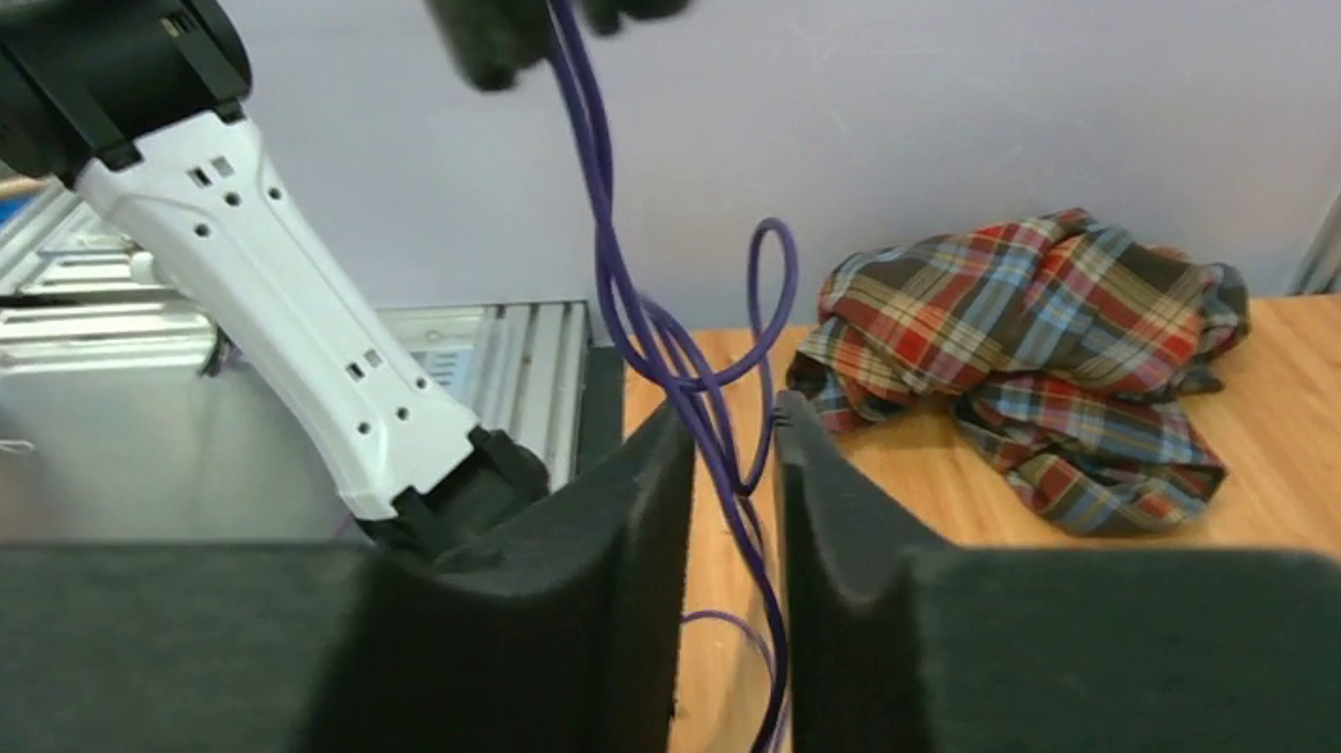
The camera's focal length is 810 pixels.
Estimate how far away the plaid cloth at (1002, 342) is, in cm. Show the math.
Physical size ~ 27.7 cm
Endpoints: (830, 276), (1180, 411)
Apparent size = sqrt((1180 - 830)**2 + (411 - 276)**2) = 375 px
Distance from the camera = focal length * physical size / apparent size = 810 * 27.7 / 375 = 59.8 cm
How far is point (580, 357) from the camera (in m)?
0.693
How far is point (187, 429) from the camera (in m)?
0.616
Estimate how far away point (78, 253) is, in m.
0.782
